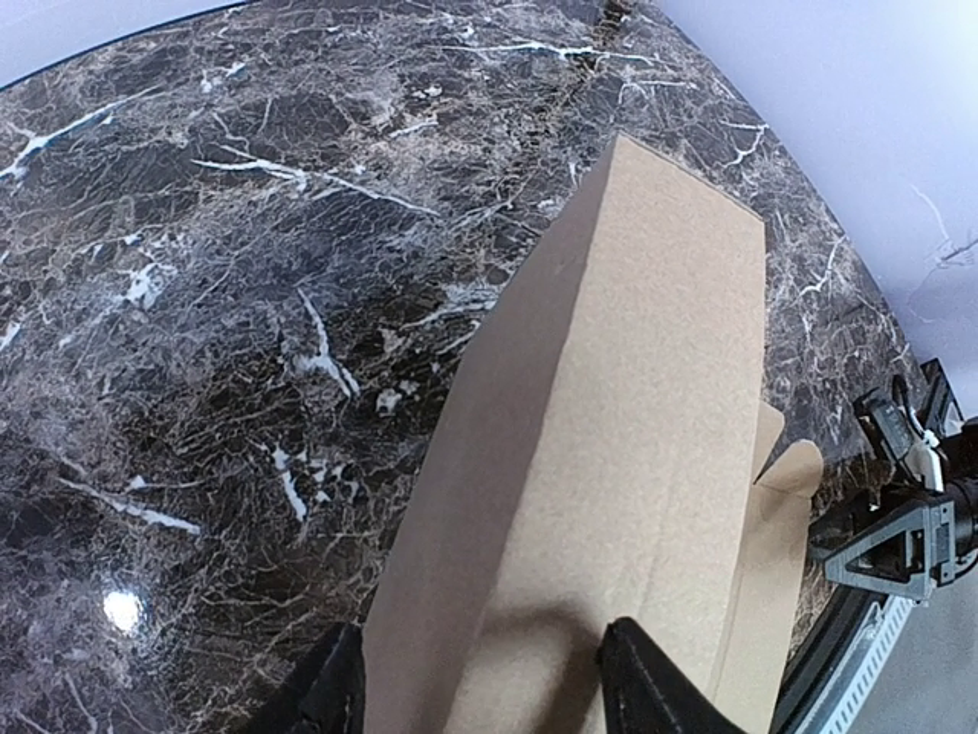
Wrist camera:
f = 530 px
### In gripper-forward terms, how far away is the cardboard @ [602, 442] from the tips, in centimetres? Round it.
3 centimetres.

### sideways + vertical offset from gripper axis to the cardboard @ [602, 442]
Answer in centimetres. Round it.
Move the gripper 2 centimetres to the right and 3 centimetres up.

